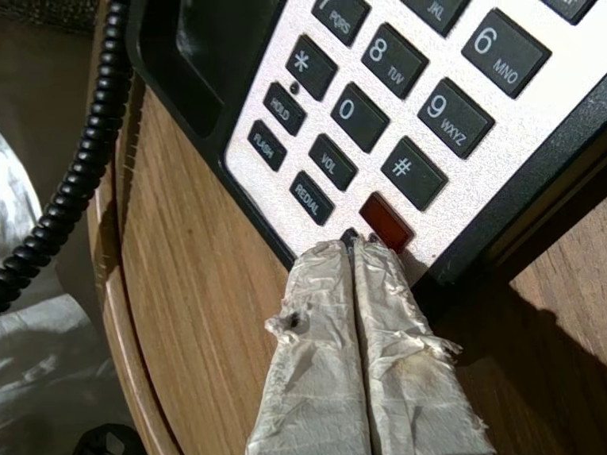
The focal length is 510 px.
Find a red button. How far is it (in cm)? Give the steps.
Location: (386, 222)
Edge pixels: (366, 201), (406, 246)
Apparent span = sqrt((406 - 366)**2 + (246 - 201)**2) = 60 px
Real span ~ 1.5 cm
Distance = focal length * real span / apparent span = 510 * 1.5 / 60 = 12.8 cm
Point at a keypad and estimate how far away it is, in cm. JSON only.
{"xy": [397, 103], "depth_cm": 11.4}
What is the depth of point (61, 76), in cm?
42.1
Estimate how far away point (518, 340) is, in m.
0.142
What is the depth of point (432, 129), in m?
0.109
